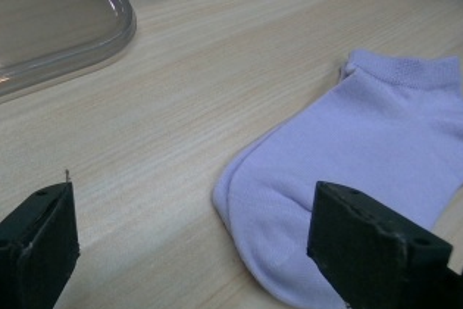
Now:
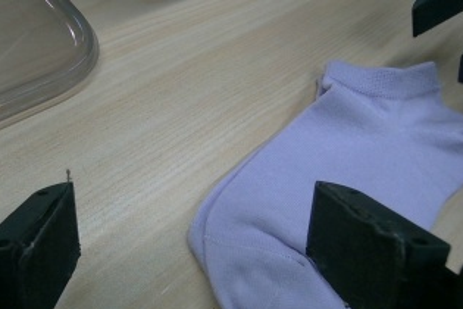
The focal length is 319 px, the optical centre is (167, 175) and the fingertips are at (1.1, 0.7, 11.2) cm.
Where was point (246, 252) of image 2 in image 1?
[266, 210]
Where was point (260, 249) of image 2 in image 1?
[280, 209]
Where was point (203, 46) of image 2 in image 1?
[233, 29]
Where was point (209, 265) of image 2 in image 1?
[232, 219]
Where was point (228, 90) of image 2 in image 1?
[255, 70]
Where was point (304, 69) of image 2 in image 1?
[329, 57]
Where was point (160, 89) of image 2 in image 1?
[192, 64]
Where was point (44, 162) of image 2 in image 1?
[83, 120]
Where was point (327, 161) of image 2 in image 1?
[346, 139]
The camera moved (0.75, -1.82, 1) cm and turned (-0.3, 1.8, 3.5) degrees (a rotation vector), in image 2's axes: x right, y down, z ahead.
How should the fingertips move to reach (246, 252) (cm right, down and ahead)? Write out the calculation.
Match in image 1: (266, 210)
Lens distortion: small
Corrected for the turn = (266, 210) rotated by (0.3, -1.8, -3.5) degrees = (257, 202)
Disparity in y = 202 - 252 = -50 px
Pixels from centre = 202 - 175 = 27 px
Depth = (focal length * move down - pixels from centre * move ahead) / disparity = (319 * (-1.82) - 27 * 1) / (-50) = (-580.58 - 27) / (-50) = -607.58 / (-50) = 12.2 cm
Right of the camera = (x - centre x) * depth / focal length = (246 - 167) * 12.2 / 319 = 3.0 cm
Down from the camera = (y - centre y) * depth / focal length = (252 - 175) * 12.2 / 319 = 2.9 cm
Offset = (right, down, depth) - fingertips = (3.0, 2.9, 12.2) - (1.1, 0.7, 11.2) = (1.9, 2.2, 1.0) cm
Would the fingertips close on that exact spot? no
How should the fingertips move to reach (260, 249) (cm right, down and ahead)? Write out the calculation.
Match in image 1: (280, 209)
Lens distortion: small
Corrected for the turn = (280, 209) rotated by (0.3, -1.8, -3.5) degrees = (271, 200)
Disparity in y = 200 - 249 = -49 px
Pixels from centre = 200 - 175 = 25 px
Depth = (focal length * move down - pixels from centre * move ahead) / disparity = (319 * (-1.82) - 25 * 1) / (-49) = (-580.58 - 25) / (-49) = -605.58 / (-49) = 12.4 cm
Right of the camera = (x - centre x) * depth / focal length = (260 - 167) * 12.4 / 319 = 3.6 cm
Down from the camera = (y - centre y) * depth / focal length = (249 - 175) * 12.4 / 319 = 2.9 cm
Offset = (right, down, depth) - fingertips = (3.6, 2.9, 12.4) - (1.1, 0.7, 11.2) = (2.5, 2.2, 1.2) cm
Would the fingertips close on that exact spot? no
